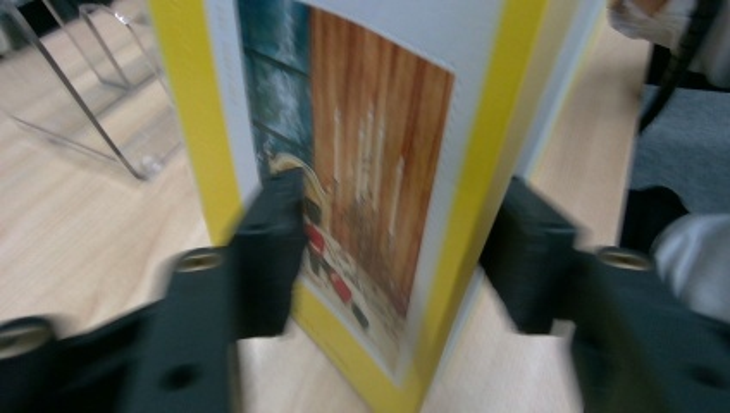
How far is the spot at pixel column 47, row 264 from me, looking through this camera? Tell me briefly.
Close to 23.3 cm.
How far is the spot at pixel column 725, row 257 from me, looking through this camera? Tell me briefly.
Close to 24.8 cm.
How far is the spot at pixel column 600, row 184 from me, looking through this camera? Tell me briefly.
Close to 24.6 cm.
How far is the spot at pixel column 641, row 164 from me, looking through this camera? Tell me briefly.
Close to 110.3 cm.
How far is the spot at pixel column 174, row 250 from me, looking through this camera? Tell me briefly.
Close to 23.3 cm.
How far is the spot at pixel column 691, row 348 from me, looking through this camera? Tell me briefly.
Close to 5.0 cm.
